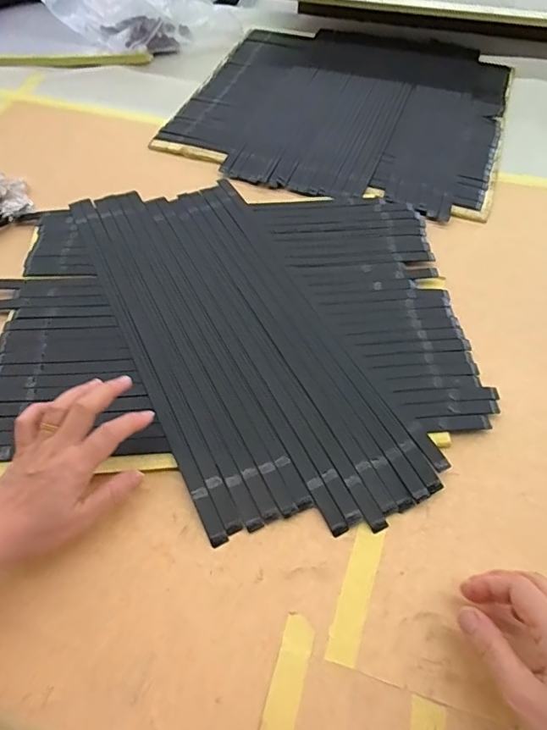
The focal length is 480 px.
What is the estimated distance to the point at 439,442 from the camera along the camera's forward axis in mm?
462

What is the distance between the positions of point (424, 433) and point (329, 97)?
0.65 metres

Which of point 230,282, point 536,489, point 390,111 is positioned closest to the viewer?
point 536,489

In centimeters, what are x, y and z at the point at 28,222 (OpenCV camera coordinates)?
(-33.6, -19.5, 65.2)

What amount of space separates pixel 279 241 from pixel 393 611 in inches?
17.17

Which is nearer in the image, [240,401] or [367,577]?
[367,577]

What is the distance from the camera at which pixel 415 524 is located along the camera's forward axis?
42.3cm

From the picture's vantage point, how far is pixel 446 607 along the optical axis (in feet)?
1.26

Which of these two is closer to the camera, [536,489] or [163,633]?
[163,633]

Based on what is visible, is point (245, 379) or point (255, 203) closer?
point (245, 379)

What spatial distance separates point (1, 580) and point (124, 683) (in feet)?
0.43

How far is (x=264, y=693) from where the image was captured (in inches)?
13.73

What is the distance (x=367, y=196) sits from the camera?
68.0 cm

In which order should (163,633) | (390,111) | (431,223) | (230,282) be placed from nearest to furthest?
1. (163,633)
2. (230,282)
3. (431,223)
4. (390,111)

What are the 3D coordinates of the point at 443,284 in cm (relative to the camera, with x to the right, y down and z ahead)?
(20.6, -9.8, 57.9)

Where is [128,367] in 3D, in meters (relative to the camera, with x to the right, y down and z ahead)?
(-0.156, 0.002, 0.513)

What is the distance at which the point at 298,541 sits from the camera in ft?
1.36

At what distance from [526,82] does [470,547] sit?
847 mm

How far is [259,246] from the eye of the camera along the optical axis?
0.61 meters

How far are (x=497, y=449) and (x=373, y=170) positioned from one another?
449mm

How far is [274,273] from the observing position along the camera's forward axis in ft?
1.91

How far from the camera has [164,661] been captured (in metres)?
0.36

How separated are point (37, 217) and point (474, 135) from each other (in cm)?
66.9
